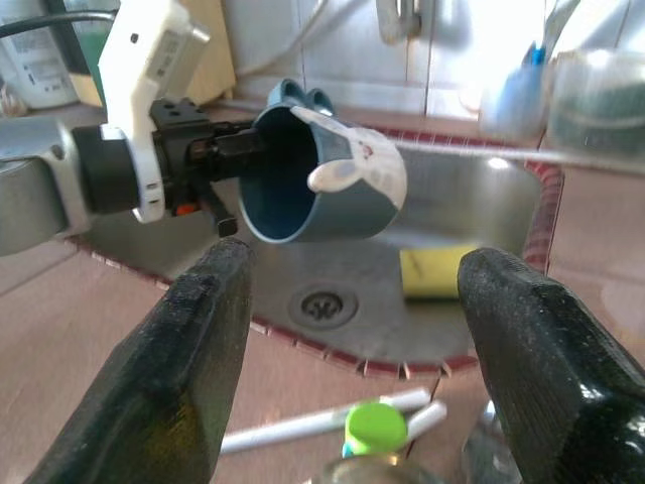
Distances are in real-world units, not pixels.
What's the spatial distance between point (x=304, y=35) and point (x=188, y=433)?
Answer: 59.6 cm
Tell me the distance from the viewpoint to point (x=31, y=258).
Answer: 32.5 cm
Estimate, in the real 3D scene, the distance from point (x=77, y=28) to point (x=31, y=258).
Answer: 24.9 cm
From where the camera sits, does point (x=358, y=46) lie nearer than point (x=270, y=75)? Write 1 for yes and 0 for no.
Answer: 1
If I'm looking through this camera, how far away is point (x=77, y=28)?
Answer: 41.6 cm
